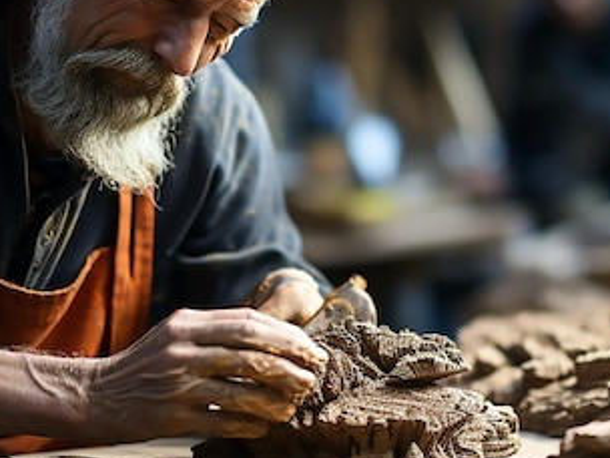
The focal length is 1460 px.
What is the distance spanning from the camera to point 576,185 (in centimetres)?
846

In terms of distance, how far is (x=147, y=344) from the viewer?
257 centimetres

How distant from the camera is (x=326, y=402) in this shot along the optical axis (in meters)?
2.65

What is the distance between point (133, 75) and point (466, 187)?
7.20m

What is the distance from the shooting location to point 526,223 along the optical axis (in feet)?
29.0

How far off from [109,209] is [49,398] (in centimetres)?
72

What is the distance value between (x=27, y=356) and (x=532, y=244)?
5.67m

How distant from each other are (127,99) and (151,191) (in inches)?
11.9

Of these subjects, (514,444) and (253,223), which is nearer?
(514,444)

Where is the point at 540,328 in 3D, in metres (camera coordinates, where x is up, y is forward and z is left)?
(-0.25, 3.64, -0.59)

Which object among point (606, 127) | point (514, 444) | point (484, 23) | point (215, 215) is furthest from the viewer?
point (484, 23)

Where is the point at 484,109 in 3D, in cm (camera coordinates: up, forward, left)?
(109, 1328, -163)

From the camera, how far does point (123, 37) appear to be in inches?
115

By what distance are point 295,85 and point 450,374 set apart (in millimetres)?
11053

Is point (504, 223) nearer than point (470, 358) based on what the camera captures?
No

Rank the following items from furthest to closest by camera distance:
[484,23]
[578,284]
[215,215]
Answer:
[484,23] > [578,284] > [215,215]

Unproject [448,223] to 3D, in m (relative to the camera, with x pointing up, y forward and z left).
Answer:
(0.03, 9.05, -0.89)

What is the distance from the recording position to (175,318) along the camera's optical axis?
2.57 metres

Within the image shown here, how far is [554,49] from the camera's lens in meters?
8.41

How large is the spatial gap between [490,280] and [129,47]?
5.90 meters

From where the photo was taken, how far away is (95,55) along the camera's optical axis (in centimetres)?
291

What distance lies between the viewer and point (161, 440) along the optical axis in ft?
11.0

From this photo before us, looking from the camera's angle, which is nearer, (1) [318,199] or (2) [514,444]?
(2) [514,444]
